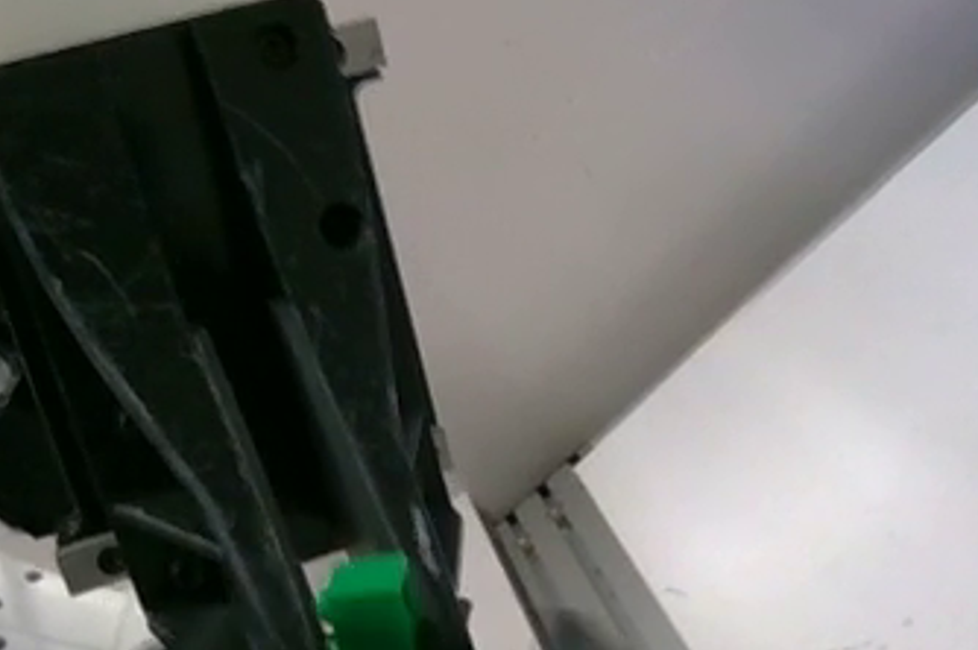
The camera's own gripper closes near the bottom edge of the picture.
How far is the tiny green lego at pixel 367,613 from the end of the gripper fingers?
0.2 in
